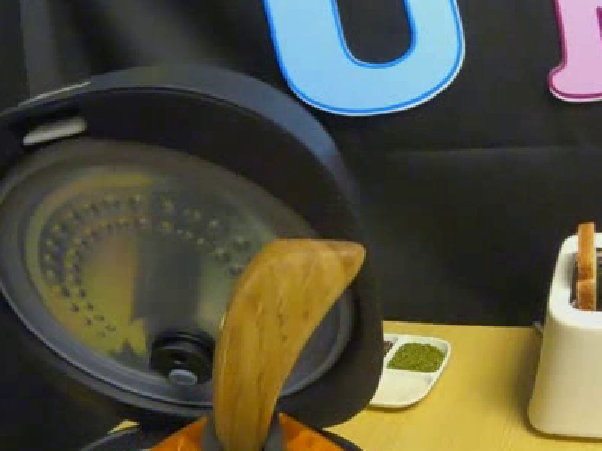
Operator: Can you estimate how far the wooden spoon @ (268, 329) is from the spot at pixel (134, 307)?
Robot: approx 153 mm
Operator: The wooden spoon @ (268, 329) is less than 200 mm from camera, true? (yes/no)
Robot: Yes
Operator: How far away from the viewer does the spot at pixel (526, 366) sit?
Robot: About 545 mm.
